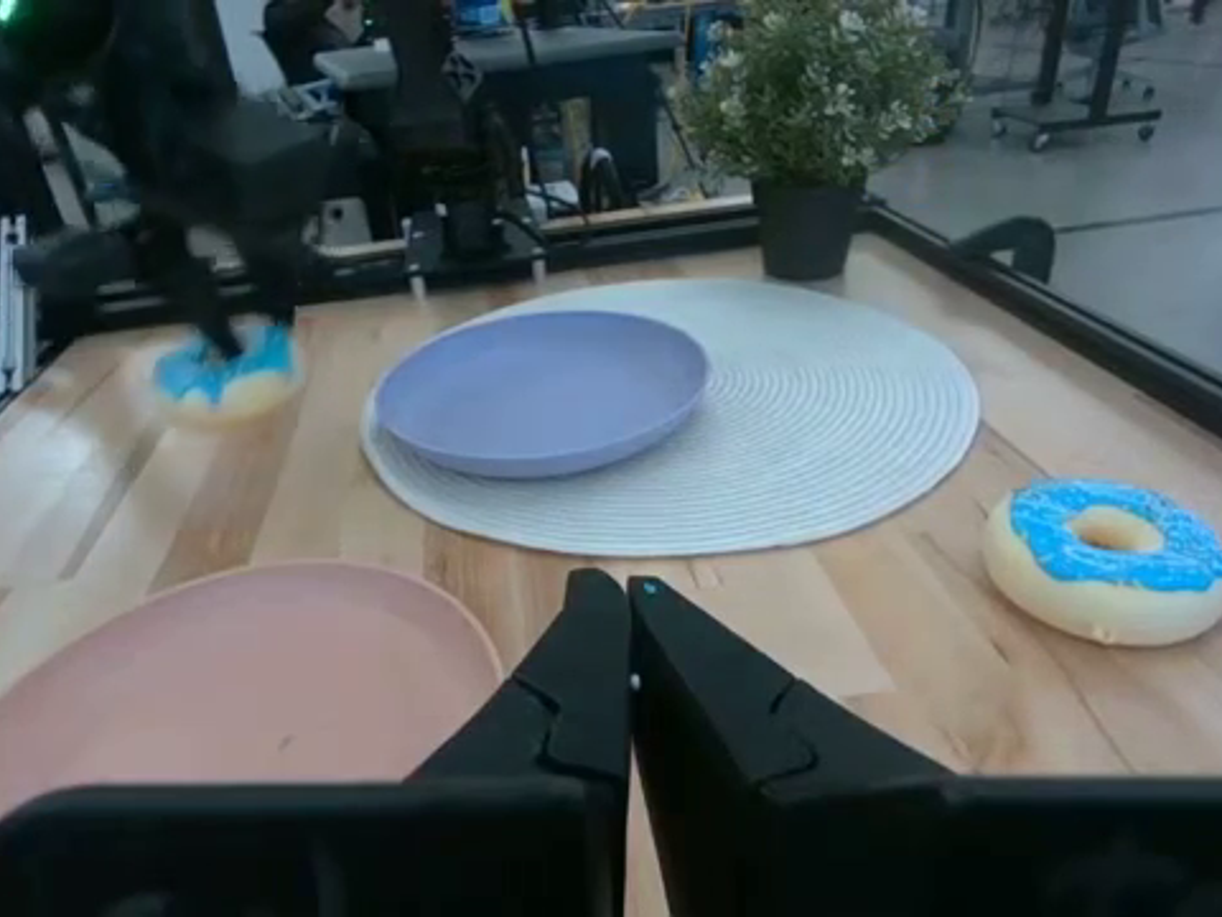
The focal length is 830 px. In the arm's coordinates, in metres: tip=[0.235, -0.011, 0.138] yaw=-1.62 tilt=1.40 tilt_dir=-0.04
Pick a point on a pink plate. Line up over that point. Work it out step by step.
Pink plate: pixel (296, 671)
Spot straight below the gripper: below the picture
Offset right in the picture ≈ -0.119 m
Offset up in the picture ≈ 0.155 m
Picture right, in the arm's axes = (cos(yaw), sin(yaw)) = (cos(-1.62), sin(-1.62)) = (-0.049, -0.999)
Picture up, in the arm's axes = (-sin(yaw), cos(yaw)) = (0.999, -0.049)
Move = offset right × picture right + offset up × picture up = -0.119 × (-0.049, -0.999) + 0.155 × (0.999, -0.049) = (0.161, 0.111) m
New position = tip + move = (0.235, -0.011) + (0.161, 0.111) = (0.396, 0.100) m
Length of the move = √(0.161² + 0.111²) = 0.196 m
Lined up to begin with (within 0.02 m)? 0.196 ≥ 0.02, so no
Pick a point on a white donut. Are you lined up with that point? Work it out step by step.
White donut: pixel (1106, 559)
Spot straight below the gripper: below the picture
Offset right in the picture ≈ 0.187 m
Offset up in the picture ≈ 0.158 m
Picture right, in the arm's axes = (cos(yaw), sin(yaw)) = (cos(-1.62), sin(-1.62)) = (-0.049, -0.999)
Picture up, in the arm's axes = (-sin(yaw), cos(yaw)) = (0.999, -0.049)
Move = offset right × picture right + offset up × picture up = 0.187 × (-0.049, -0.999) + 0.158 × (0.999, -0.049) = (0.149, -0.195) m
New position = tip + move = (0.235, -0.011) + (0.149, -0.195) = (0.384, -0.206) m
Length of the move = √(0.149² + (-0.195)²) = 0.245 m
Lined up (within 0.02 m)? 0.245 ≥ 0.02, so no
